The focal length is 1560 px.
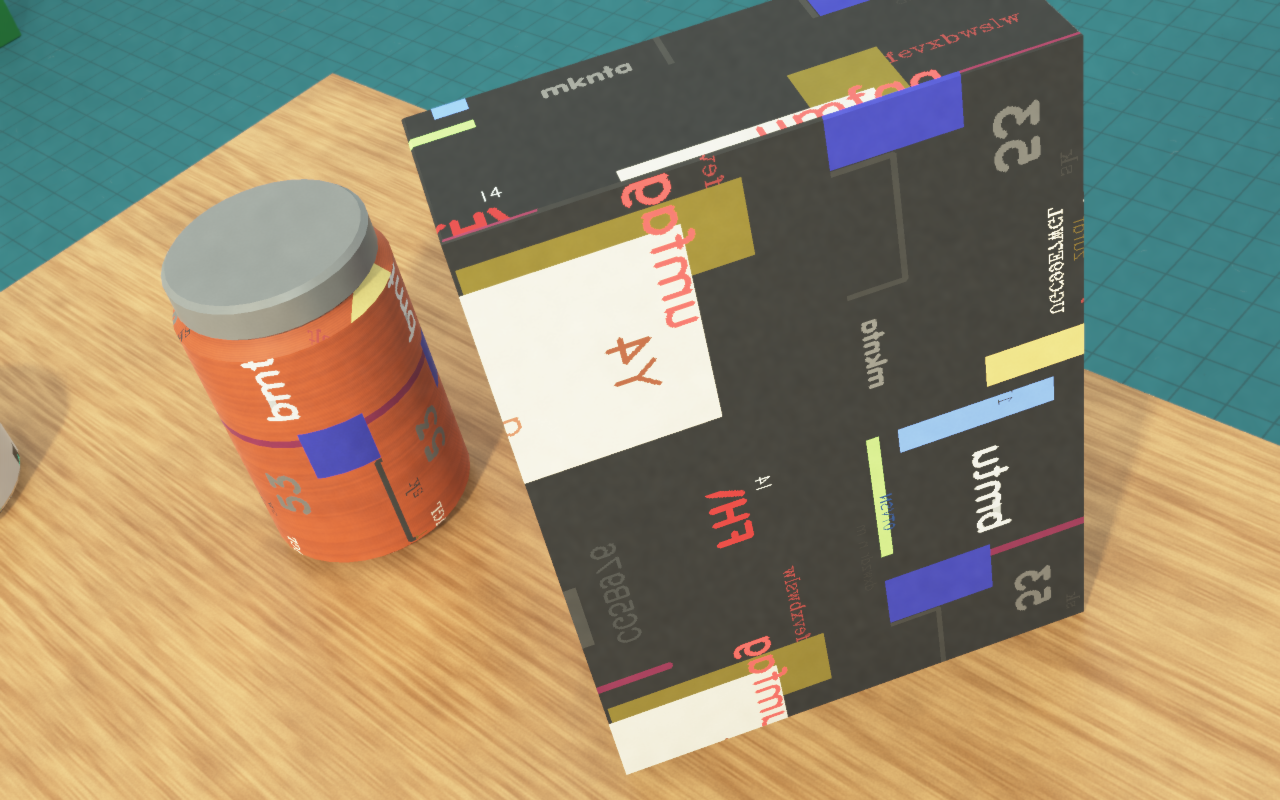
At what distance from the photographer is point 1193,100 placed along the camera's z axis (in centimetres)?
219.9

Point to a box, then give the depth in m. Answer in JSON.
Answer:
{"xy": [785, 344], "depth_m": 0.403}

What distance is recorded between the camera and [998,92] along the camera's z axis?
0.371 metres

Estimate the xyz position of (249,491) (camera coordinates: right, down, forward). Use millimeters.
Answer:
(-158, 37, 634)

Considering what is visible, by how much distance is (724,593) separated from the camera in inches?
18.00

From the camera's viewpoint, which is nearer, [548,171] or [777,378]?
[548,171]

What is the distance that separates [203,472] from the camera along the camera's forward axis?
0.648 meters

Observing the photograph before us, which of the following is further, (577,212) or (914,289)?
(914,289)

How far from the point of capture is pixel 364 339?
52.9 cm

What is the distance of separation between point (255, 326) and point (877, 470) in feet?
0.687

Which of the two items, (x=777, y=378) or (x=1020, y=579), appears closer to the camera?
(x=777, y=378)

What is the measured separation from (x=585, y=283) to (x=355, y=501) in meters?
0.220

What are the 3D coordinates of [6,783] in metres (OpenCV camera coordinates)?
(-0.222, 0.134, 0.547)

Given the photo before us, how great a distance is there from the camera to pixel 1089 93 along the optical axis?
225.9 centimetres

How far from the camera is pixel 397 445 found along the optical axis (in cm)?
55.9

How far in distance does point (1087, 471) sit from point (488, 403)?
240 millimetres

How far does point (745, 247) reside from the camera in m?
0.380

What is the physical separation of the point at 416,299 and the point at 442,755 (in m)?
0.251
